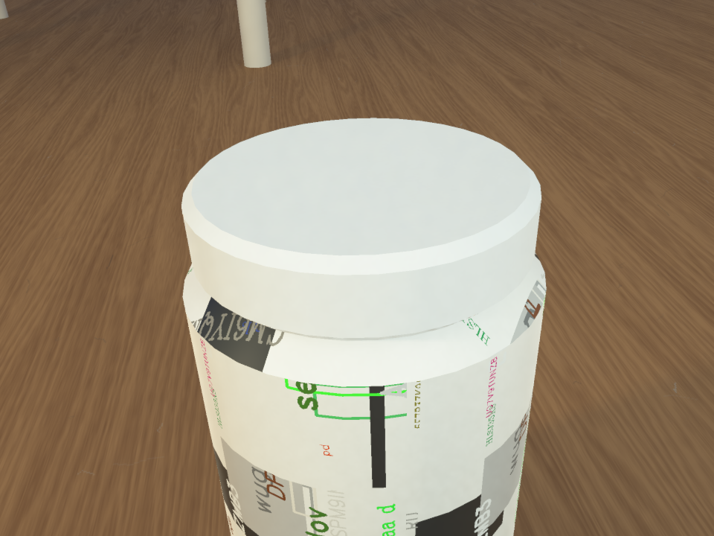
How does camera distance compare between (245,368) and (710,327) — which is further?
(710,327)

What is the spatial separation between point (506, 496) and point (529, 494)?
0.298 feet

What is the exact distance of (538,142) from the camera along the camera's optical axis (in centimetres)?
47.9

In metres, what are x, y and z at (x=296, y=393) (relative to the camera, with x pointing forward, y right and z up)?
(0.103, -0.009, -0.019)

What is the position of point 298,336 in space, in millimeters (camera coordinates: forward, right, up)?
(104, -9, -11)

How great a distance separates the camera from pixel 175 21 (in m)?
0.916

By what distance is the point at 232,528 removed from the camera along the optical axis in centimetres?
14.4

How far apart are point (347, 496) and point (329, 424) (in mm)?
16

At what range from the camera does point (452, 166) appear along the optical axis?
0.120 m

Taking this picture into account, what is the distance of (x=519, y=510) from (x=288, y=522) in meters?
0.113

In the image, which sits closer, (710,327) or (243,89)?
(710,327)

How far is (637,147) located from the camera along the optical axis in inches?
18.33

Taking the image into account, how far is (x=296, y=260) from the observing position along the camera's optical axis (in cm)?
9.5

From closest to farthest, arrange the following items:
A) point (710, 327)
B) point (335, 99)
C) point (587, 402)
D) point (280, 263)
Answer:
point (280, 263)
point (587, 402)
point (710, 327)
point (335, 99)

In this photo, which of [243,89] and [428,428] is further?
[243,89]

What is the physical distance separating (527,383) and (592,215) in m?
0.282

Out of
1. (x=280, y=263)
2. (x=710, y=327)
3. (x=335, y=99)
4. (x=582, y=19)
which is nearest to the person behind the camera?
(x=280, y=263)

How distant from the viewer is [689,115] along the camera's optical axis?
51.7 cm

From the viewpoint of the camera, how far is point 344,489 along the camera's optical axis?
11.2 centimetres

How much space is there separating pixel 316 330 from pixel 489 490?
0.167 ft

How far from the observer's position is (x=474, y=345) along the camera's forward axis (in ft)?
0.343

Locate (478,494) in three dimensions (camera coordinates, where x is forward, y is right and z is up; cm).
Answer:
(12.2, 2.2, -4.1)
